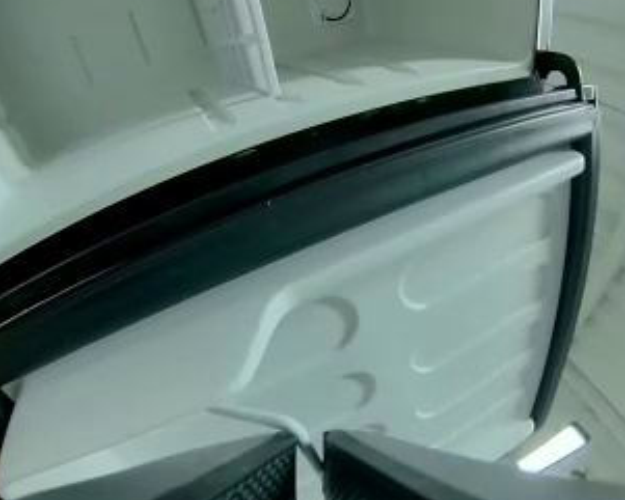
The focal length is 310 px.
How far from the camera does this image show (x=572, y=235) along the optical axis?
216mm

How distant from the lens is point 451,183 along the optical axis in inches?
5.91

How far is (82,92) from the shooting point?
25.7cm

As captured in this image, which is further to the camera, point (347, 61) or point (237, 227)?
point (347, 61)

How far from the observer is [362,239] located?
5.57 inches

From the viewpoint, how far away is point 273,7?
28.8cm

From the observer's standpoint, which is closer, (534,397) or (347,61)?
(347,61)

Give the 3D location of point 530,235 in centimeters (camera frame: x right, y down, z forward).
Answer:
(15.9, -1.3, 20.4)

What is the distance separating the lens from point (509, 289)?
0.22 metres

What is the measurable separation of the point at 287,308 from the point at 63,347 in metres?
0.10

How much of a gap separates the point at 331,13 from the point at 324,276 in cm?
33.5

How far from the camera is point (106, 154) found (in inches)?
7.29

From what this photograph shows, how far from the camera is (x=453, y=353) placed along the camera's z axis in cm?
21.8

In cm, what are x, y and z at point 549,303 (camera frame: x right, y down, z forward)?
(21.5, 4.6, 24.4)

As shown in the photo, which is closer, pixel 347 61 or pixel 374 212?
pixel 374 212

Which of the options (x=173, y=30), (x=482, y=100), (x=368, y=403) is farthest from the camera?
(x=173, y=30)

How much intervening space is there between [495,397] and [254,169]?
1.014 ft

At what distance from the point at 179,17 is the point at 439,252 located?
32.4cm

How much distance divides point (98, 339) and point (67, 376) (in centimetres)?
2.6

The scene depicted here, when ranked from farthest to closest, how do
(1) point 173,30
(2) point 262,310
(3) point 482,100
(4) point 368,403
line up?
(1) point 173,30, (4) point 368,403, (3) point 482,100, (2) point 262,310

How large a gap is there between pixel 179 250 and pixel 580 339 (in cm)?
281.8

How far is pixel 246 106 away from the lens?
181 millimetres

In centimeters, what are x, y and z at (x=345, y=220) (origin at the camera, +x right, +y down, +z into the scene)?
(1.5, -1.3, 13.9)
